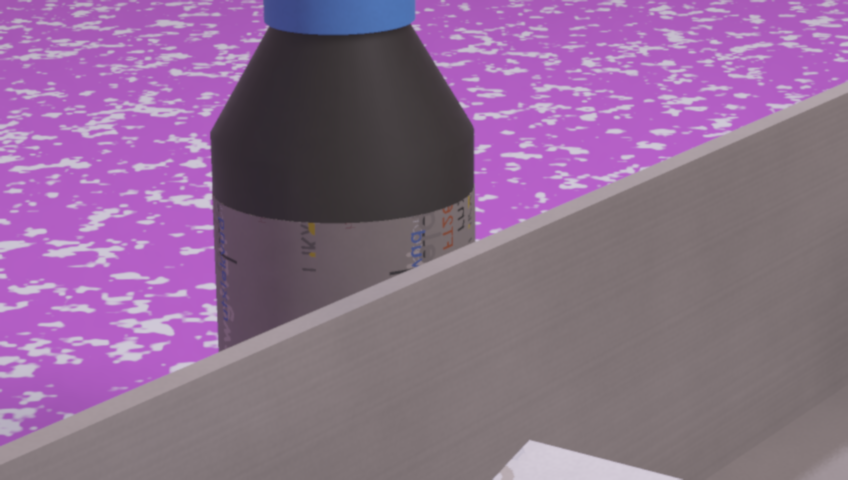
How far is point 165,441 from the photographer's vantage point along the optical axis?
1.080 feet

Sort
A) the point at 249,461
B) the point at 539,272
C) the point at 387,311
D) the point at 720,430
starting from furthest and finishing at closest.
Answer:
the point at 720,430 > the point at 539,272 > the point at 387,311 > the point at 249,461

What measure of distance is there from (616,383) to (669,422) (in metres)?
0.026

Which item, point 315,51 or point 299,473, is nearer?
point 299,473

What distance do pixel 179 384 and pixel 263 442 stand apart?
23 mm

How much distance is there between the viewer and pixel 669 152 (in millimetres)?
742

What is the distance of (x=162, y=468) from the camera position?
0.330 meters

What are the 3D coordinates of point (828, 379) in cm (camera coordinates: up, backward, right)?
(-3.2, -51.8, 9.3)

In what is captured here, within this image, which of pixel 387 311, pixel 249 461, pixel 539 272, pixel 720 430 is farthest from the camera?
pixel 720 430

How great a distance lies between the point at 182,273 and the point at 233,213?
0.189m

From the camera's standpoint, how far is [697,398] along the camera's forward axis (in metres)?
0.466

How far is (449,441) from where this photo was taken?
1.284 ft

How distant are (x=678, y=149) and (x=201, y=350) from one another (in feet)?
0.777

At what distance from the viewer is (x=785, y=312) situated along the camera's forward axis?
0.493m

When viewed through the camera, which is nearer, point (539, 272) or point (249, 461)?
point (249, 461)

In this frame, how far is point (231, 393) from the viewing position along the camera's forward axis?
340mm

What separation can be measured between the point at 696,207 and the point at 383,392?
10.5 centimetres

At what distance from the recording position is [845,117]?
50.2 cm

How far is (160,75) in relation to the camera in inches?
33.84

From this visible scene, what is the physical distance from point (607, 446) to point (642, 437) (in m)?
0.014

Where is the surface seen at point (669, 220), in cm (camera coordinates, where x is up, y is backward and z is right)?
(0.4, -44.3, 4.9)

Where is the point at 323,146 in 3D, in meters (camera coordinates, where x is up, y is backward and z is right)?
(0.018, -0.425, -0.019)
